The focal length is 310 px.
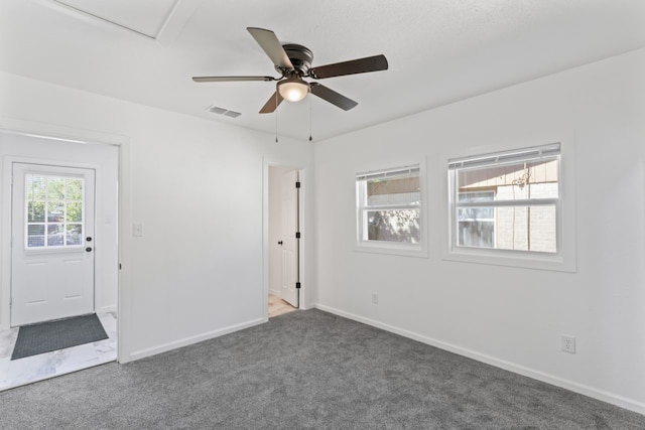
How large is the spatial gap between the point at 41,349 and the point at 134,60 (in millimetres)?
3093

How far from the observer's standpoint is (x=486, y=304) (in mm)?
2867

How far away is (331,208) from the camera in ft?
14.3

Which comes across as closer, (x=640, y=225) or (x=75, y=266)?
(x=640, y=225)

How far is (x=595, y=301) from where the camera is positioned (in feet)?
7.59

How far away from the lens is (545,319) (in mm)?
2533

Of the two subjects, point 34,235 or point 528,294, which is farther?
point 34,235

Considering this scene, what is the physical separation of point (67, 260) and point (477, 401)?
5.10m

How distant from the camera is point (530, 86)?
2.59 m

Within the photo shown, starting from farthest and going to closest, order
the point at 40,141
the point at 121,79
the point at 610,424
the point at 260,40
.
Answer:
the point at 40,141
the point at 121,79
the point at 610,424
the point at 260,40

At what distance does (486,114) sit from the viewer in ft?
9.37

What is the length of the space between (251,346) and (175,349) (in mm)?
766

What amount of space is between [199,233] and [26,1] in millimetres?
2258

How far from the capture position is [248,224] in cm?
387

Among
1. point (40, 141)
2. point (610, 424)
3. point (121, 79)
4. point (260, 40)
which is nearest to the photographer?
point (260, 40)

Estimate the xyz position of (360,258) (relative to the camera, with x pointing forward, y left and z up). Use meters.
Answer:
(4.01, -0.49, -0.56)

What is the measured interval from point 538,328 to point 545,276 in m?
0.44

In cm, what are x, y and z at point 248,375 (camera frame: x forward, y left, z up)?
(267, 64, -138)

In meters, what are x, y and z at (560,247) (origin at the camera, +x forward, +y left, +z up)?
(2.49, -1.92, -0.26)

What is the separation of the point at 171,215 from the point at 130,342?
50.3 inches

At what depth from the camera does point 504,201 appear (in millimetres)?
2811

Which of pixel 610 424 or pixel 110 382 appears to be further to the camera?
pixel 110 382

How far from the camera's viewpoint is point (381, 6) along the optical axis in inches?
65.9
